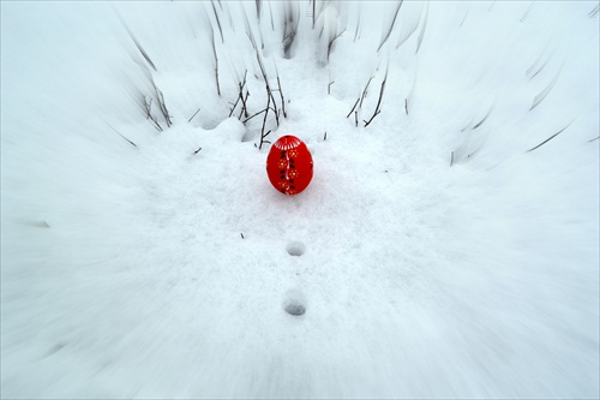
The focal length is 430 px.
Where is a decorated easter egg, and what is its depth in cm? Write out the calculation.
Position in the image: (289, 165)
Endpoints: (287, 135), (292, 193)
Size in the image = √((292 - 287)² + (193 - 135)²) = 58 px
True size ≈ 5.7 cm
Distance from the camera = focal length × true size / size in the image = 430 × 5.7 / 58 = 42.3 cm
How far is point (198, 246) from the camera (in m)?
0.419
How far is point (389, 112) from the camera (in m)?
0.523
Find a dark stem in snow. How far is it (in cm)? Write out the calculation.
Position in the image: (215, 63)
Endpoints: (211, 30), (220, 96)
Size in the image = √((220 - 211)² + (96 - 30)²) = 67 px
True size ≈ 8.2 cm
Distance from the camera = focal length × true size / size in the image = 430 × 8.2 / 67 = 52.6 cm
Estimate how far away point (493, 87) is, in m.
0.520
